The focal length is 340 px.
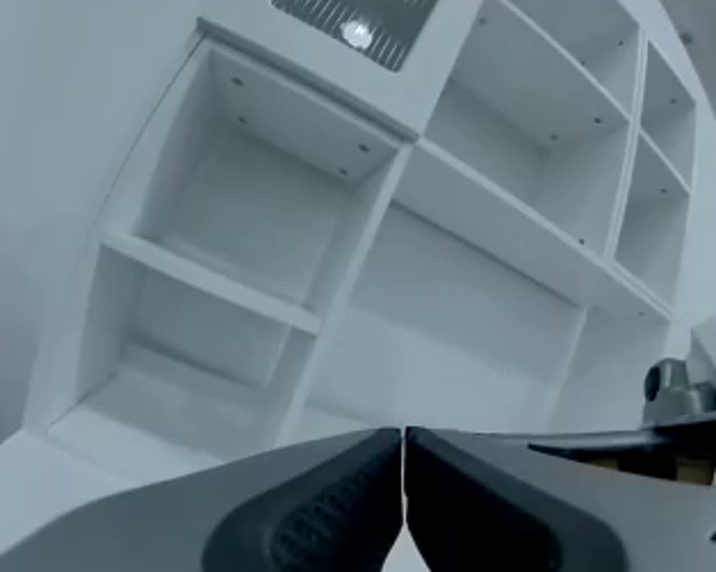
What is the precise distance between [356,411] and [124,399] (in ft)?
1.403

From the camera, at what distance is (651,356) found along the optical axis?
0.646m

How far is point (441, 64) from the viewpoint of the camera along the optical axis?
0.409 m

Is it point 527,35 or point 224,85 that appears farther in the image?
point 527,35

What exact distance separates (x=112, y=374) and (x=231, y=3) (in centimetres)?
58.4

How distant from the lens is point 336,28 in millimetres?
371

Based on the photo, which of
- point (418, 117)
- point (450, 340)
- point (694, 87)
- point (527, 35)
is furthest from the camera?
point (694, 87)

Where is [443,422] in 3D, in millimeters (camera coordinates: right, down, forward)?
(192, 321, 755)

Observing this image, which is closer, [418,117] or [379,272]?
[418,117]

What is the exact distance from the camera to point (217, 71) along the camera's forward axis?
1.289 feet

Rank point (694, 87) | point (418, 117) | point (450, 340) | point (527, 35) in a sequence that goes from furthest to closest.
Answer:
point (694, 87) → point (450, 340) → point (527, 35) → point (418, 117)

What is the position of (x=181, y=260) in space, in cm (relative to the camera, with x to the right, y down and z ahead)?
(-20.7, -2.7, 38.7)

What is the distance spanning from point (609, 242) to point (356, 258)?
1.623ft

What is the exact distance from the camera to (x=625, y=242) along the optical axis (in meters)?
0.774

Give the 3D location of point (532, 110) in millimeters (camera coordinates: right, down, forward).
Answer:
(401, -413, 679)

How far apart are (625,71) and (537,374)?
82.0 centimetres

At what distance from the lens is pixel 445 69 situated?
0.412 m

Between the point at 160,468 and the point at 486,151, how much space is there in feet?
2.850

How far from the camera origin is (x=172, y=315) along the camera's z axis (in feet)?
1.924

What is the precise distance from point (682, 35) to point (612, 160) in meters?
5.617

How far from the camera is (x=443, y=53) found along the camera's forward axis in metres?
0.409

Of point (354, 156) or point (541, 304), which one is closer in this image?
point (354, 156)

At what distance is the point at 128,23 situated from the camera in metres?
0.526
